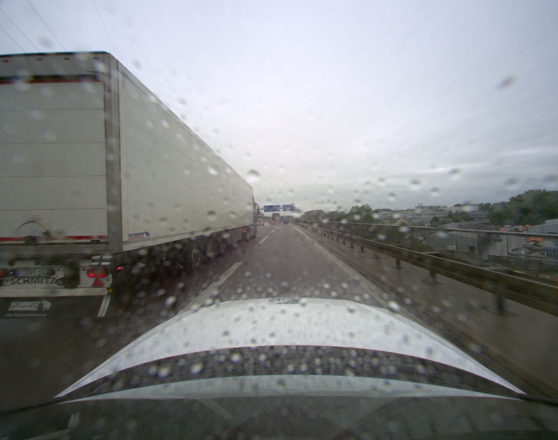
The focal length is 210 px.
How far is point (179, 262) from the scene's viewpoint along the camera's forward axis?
483 cm

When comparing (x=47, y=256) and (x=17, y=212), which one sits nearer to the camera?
(x=17, y=212)

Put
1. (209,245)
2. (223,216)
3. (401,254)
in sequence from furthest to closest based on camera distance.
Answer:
(223,216) → (209,245) → (401,254)

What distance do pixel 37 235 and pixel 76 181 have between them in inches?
27.7

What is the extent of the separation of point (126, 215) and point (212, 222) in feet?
13.1

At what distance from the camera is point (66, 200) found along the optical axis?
2342mm

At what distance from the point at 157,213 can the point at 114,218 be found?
1102 millimetres

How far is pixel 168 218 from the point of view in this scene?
14.3 ft

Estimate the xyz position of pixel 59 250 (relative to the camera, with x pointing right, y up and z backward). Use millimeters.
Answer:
(-2469, -346, -2303)

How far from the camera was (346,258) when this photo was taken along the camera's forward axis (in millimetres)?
7425

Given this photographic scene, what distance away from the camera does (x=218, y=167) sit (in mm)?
7908

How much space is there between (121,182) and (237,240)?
9.58 m

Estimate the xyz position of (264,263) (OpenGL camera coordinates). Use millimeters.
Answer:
(-601, -1460, -6833)

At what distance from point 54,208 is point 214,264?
5.03 m

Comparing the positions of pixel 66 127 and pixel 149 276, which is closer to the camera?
pixel 66 127

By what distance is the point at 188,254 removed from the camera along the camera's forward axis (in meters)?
5.54

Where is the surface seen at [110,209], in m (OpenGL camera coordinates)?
(-2.35, 0.13, -2.85)

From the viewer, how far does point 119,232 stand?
2.97m

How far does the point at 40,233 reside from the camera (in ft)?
7.07

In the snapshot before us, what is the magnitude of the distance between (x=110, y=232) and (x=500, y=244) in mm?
6354

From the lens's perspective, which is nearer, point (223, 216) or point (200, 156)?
point (200, 156)

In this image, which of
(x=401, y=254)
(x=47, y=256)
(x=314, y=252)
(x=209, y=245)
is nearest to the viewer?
(x=47, y=256)

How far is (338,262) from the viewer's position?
22.3ft
